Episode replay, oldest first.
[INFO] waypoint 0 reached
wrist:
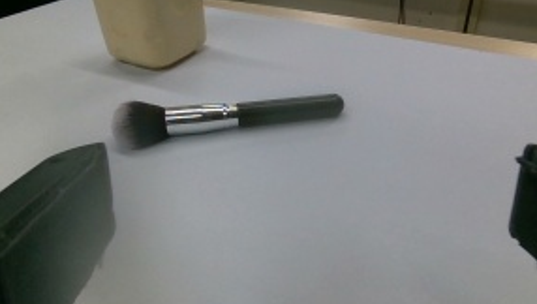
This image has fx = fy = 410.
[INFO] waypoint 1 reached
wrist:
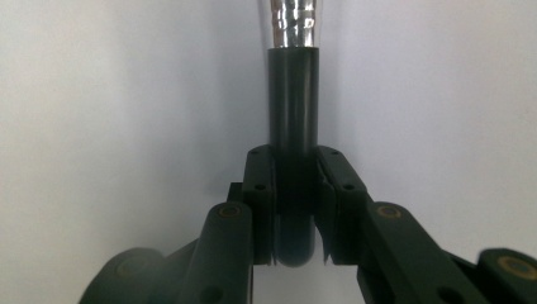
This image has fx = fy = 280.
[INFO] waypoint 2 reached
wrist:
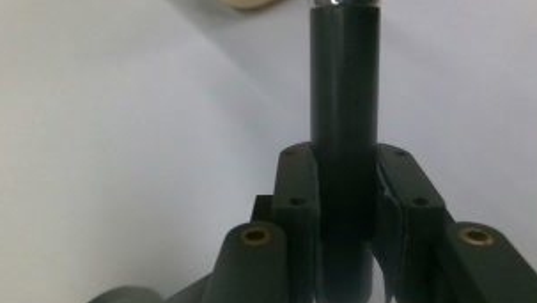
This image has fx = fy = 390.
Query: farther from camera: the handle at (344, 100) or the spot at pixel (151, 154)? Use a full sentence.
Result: Of the two, the handle at (344, 100) and the spot at pixel (151, 154), the farther is the spot at pixel (151, 154).
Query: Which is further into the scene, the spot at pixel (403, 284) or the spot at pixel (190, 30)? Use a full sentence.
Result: Looking at the spot at pixel (403, 284) and the spot at pixel (190, 30), the one further back is the spot at pixel (190, 30).
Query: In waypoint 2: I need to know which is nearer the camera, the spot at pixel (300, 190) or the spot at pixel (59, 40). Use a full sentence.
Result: Comparing the spot at pixel (300, 190) and the spot at pixel (59, 40), the smaller distance from the camera belongs to the spot at pixel (300, 190).
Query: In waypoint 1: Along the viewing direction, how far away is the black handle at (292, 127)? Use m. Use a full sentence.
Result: The estimated depth of the black handle at (292, 127) from the camera is 0.078 meters.
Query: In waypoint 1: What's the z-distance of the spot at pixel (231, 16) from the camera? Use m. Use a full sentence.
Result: The camera is separated from the spot at pixel (231, 16) by 0.095 meters.
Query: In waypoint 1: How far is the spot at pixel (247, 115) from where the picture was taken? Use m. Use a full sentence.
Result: The spot at pixel (247, 115) lies at roughly 0.104 meters from the camera.
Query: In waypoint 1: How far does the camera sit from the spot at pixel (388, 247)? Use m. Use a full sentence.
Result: The spot at pixel (388, 247) lies at roughly 0.055 meters from the camera.
